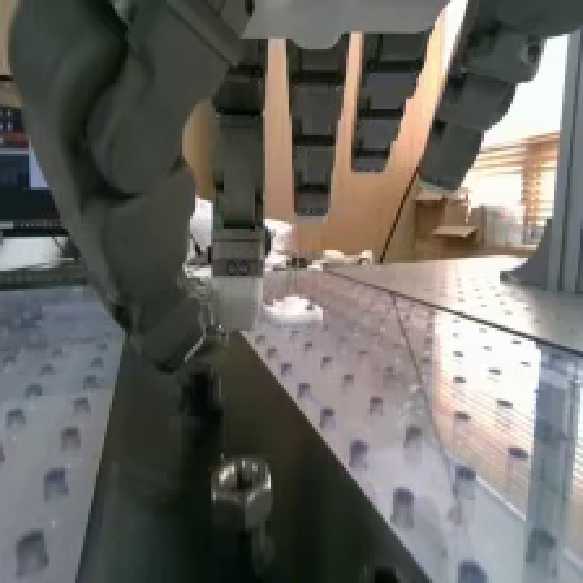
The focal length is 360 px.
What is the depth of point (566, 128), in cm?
38.0
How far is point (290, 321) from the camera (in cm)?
26.7
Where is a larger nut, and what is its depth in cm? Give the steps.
Position in the image: (240, 493)
Opposite edges: (212, 494), (271, 494)
Size in pixels = 271 - 212 = 59 px
True size: about 1.2 cm
Distance = focal length * true size / size in pixels = 360 * 1.2 / 59 = 7.3 cm
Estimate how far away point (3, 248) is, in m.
1.06
